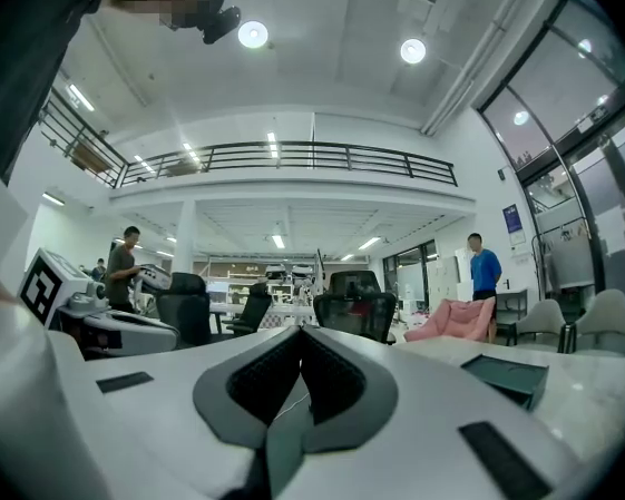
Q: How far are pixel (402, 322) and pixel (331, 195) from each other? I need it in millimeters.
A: 4768 millimeters
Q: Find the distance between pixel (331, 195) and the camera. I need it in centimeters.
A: 249.0 centimeters
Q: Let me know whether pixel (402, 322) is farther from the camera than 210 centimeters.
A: yes
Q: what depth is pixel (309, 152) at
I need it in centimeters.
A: 284.7 centimeters
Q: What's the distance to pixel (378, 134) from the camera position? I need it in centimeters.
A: 330.7 centimeters
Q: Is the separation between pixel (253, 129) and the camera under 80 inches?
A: no
